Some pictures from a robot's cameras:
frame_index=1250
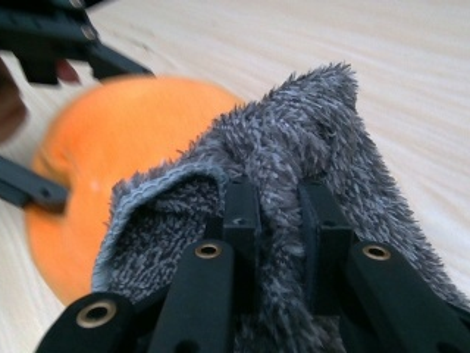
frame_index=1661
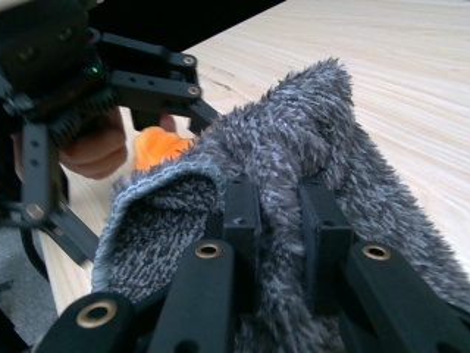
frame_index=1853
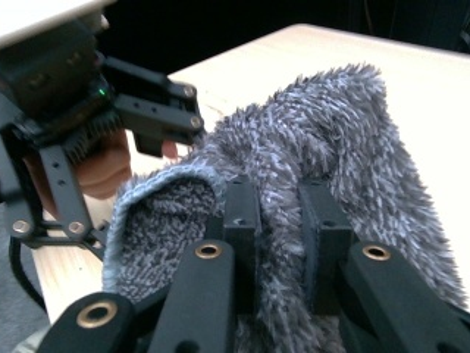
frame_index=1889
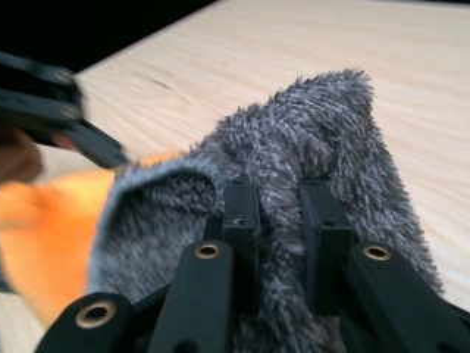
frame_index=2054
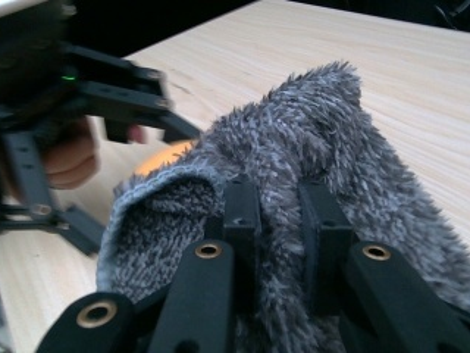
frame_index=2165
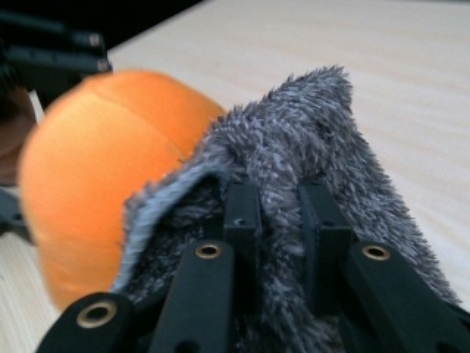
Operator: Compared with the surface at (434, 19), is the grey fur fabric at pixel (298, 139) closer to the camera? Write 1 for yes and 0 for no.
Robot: 1
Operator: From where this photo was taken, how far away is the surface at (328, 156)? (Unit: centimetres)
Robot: 10.6 cm
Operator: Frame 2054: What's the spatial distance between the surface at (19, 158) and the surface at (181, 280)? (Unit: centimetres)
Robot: 13.5 cm
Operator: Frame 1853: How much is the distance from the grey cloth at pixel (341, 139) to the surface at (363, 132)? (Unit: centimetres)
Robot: 0.8 cm
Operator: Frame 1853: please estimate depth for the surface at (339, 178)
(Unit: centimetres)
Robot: 10.0 cm
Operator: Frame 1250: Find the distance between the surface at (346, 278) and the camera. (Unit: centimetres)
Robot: 7.0 cm
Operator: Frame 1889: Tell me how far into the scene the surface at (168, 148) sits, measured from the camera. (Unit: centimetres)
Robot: 33.1 cm
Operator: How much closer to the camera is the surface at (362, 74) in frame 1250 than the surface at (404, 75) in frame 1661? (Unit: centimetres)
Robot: 6.6 cm
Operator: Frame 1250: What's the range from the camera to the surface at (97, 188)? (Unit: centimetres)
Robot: 12.0 cm
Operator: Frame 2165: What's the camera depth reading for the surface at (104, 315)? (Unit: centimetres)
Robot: 6.0 cm
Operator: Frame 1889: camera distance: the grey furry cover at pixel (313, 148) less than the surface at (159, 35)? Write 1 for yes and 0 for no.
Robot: 1
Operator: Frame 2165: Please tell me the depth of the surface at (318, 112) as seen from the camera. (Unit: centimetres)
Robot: 10.4 cm
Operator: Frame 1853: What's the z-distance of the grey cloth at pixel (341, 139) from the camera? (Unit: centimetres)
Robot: 9.8 cm
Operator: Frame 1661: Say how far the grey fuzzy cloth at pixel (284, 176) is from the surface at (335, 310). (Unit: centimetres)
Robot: 3.8 cm
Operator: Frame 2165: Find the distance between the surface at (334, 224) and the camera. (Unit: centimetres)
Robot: 7.3 cm
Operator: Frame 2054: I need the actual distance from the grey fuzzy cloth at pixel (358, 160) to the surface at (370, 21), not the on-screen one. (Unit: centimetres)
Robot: 49.0 cm
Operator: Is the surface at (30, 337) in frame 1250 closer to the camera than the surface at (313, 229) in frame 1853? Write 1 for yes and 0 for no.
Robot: 0
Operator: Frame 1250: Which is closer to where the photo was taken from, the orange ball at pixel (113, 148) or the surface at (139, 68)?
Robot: the orange ball at pixel (113, 148)
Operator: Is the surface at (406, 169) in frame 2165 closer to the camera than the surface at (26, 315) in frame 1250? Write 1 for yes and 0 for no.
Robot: 0
